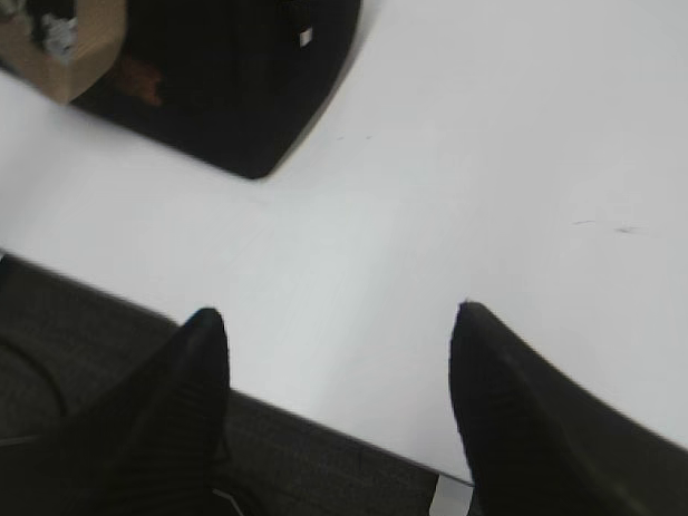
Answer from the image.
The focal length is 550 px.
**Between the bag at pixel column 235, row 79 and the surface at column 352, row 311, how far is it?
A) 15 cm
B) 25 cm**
A)

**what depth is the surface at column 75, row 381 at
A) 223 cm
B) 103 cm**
B)

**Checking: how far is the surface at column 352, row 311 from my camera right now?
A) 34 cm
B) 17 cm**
A)

